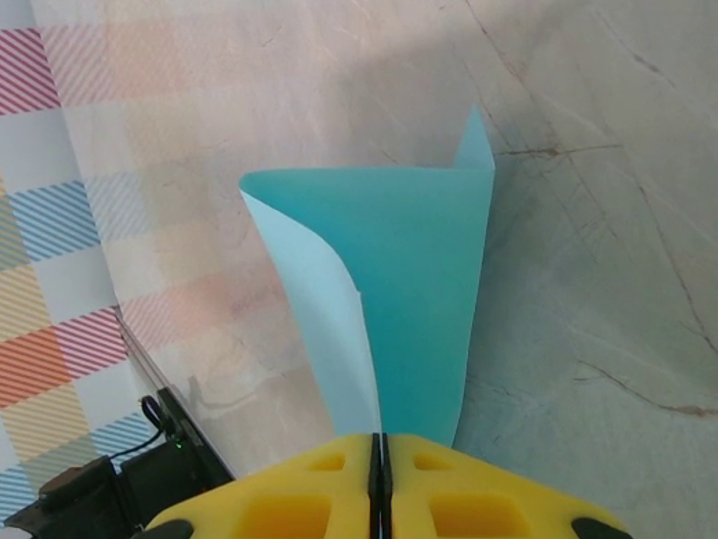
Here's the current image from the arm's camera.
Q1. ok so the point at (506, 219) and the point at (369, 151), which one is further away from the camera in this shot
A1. the point at (369, 151)

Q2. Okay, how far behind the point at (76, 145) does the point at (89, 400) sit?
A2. about 0.173 meters

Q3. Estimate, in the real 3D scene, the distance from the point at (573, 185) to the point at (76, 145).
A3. about 0.602 meters

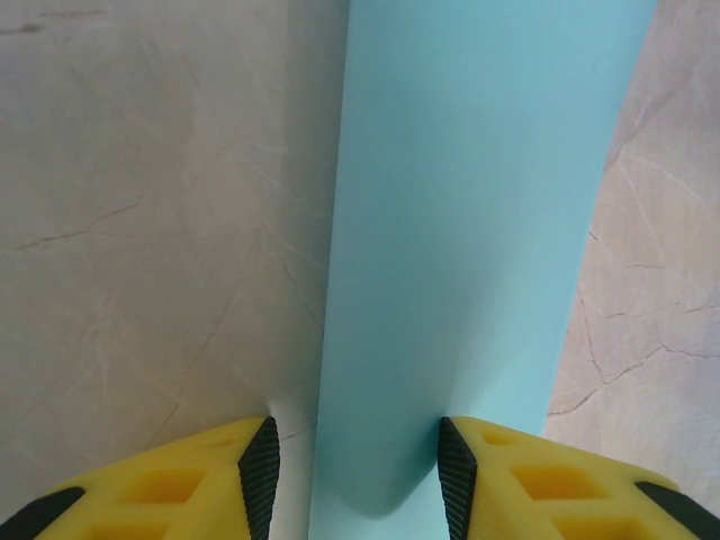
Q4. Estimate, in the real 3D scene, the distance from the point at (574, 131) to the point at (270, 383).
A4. about 0.094 meters

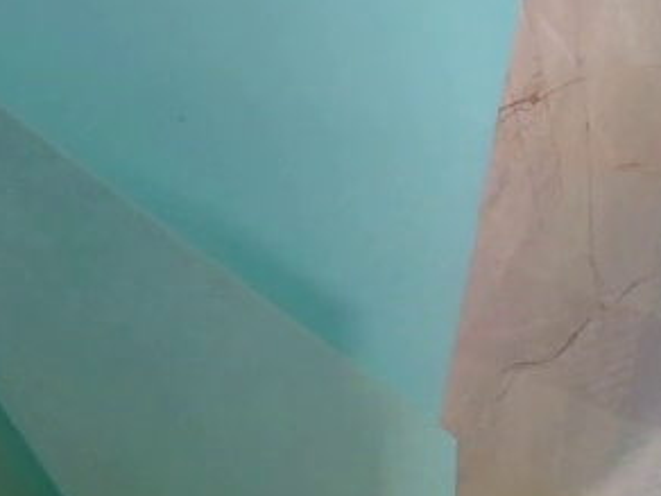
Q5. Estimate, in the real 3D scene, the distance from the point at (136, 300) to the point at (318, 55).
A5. about 0.031 meters

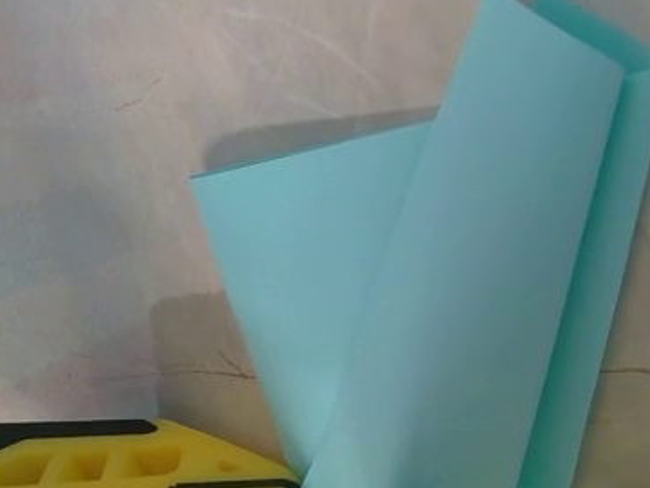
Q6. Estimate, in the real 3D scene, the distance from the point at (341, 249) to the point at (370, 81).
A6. about 0.025 meters

